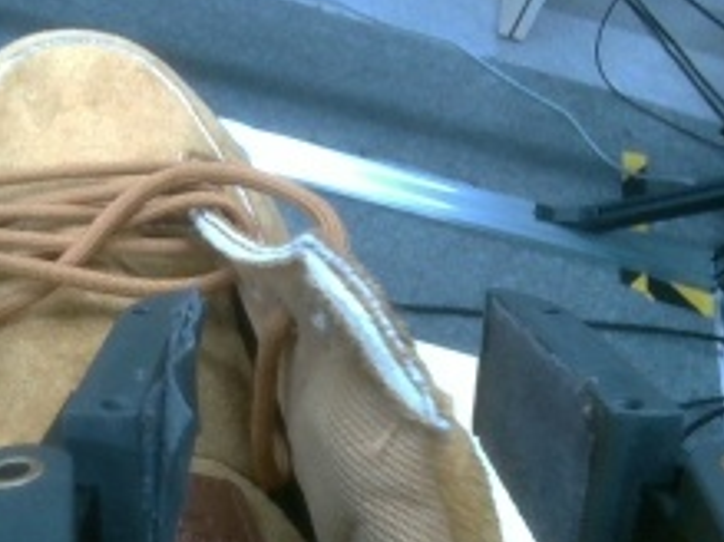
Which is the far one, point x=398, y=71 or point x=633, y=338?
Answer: Point x=398, y=71
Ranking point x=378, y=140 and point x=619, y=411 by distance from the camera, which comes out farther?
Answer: Point x=378, y=140
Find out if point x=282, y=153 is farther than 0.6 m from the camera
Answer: Yes
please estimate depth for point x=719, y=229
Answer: About 1.49 m
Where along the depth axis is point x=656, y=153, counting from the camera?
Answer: About 1.57 m
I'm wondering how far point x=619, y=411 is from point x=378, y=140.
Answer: About 1.38 m
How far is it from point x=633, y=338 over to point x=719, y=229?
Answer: About 0.34 m
